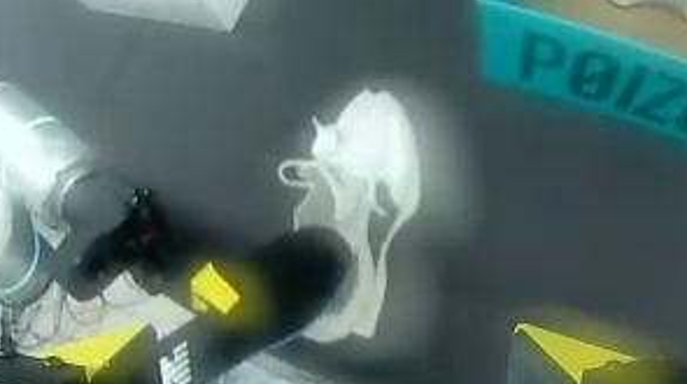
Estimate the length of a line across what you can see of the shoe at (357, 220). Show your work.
True span ≈ 24.9 cm
Endpoints: (340, 111), (376, 330)
Apparent span = √((376 − 340)² + (330 − 111)²) = 222 px
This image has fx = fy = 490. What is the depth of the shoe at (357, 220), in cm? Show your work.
Distance = focal length × true span ÷ apparent span = 490 × 24.9 ÷ 222 = 55.0 cm
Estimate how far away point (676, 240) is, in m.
0.46
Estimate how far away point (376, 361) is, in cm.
51.6
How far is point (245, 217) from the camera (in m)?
0.62
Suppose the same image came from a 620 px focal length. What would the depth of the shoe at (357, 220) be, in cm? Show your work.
Distance = focal length × true span ÷ apparent span = 620 × 24.9 ÷ 222 = 69.5 cm
